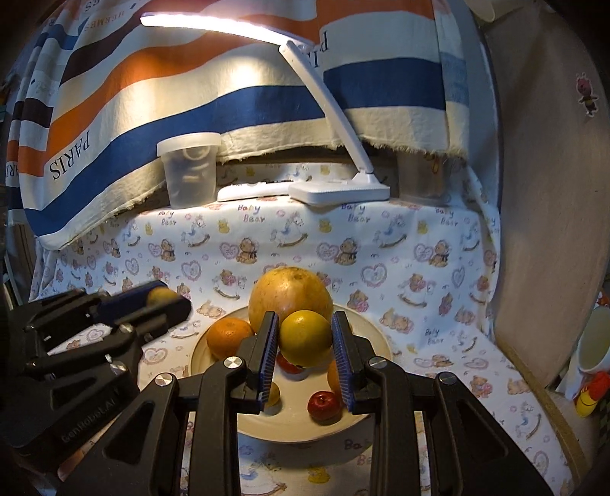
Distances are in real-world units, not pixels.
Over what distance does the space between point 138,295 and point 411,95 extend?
12.34 inches

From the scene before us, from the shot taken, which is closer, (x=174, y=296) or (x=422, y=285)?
(x=174, y=296)

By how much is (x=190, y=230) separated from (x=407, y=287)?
304 mm

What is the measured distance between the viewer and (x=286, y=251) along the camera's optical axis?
301 millimetres

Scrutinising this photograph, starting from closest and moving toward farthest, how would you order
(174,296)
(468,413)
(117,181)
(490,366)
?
(468,413)
(174,296)
(490,366)
(117,181)

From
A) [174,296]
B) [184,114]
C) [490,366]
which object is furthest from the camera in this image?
[184,114]

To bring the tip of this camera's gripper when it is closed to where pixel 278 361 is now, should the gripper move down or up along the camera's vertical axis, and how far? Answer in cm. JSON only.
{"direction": "down", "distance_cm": 6.1}

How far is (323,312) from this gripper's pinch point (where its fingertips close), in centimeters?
8.4

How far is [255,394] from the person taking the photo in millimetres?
68

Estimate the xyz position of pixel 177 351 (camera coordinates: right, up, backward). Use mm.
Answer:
(-149, -109, -229)

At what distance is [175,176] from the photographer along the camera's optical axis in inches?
11.29

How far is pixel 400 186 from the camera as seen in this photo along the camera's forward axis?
12.35 inches

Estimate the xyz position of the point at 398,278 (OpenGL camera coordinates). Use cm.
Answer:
(12.4, -2.8, -29.4)

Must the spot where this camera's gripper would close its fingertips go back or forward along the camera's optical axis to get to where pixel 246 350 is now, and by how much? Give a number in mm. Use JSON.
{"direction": "back", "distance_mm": 41}

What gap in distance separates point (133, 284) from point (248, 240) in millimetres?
244

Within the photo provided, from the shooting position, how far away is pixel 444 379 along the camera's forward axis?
0.064 m

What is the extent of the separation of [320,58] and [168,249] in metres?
0.353

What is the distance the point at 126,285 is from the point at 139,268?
0.178 ft

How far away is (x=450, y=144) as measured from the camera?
0.197 m

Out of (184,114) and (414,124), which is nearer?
(414,124)

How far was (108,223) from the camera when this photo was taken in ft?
0.984

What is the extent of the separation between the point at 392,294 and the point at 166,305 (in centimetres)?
26.8

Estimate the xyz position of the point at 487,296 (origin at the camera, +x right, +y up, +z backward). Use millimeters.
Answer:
(268, -56, -263)

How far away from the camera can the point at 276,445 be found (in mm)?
136

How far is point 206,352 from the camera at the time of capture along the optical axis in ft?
0.701

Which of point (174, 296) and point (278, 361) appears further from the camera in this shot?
point (278, 361)

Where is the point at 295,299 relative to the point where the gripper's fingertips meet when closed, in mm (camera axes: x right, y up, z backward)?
(-10, 0, -71)
